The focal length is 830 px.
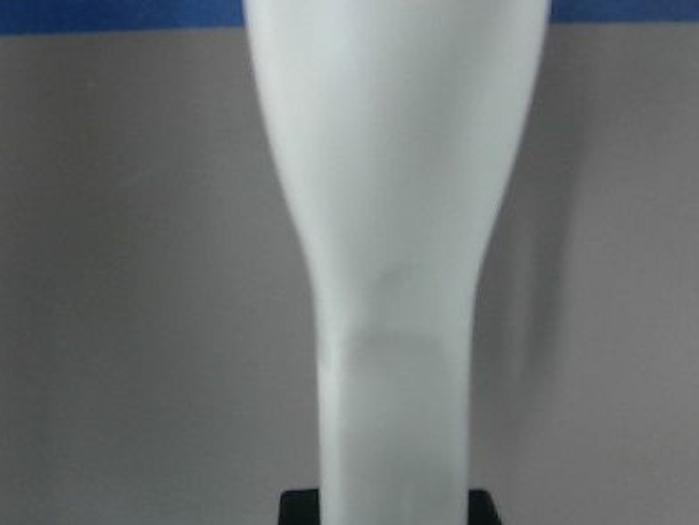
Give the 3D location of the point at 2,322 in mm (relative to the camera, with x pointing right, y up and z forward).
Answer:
(-99, -17, 236)

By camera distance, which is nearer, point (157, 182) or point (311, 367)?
point (157, 182)

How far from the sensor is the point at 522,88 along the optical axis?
0.146 m

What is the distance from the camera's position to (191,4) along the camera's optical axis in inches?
7.69

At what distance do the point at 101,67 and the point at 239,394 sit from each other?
107 mm

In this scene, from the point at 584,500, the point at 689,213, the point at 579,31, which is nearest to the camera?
the point at 579,31

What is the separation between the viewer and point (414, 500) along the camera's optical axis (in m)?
0.140

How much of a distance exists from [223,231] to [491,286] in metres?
0.079

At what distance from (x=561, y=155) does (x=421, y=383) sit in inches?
4.14

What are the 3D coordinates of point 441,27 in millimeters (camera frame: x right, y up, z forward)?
(15, 38, 133)

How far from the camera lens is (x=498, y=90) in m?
0.141

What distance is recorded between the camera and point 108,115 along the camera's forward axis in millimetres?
207

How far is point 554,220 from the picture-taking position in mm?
233

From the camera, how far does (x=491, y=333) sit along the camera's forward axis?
0.824 feet

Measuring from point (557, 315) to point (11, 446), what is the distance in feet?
0.568

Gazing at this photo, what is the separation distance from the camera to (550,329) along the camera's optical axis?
0.827 ft

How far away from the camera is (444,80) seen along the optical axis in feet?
0.446

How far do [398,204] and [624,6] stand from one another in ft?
0.334

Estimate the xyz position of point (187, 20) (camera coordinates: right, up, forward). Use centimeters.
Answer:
(-3.9, 5.8, 19.7)

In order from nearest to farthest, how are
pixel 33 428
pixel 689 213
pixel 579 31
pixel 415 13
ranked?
pixel 415 13 → pixel 579 31 → pixel 689 213 → pixel 33 428

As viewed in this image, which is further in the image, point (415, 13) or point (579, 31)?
point (579, 31)

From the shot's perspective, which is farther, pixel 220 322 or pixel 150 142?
pixel 220 322

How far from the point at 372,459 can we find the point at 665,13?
0.447ft
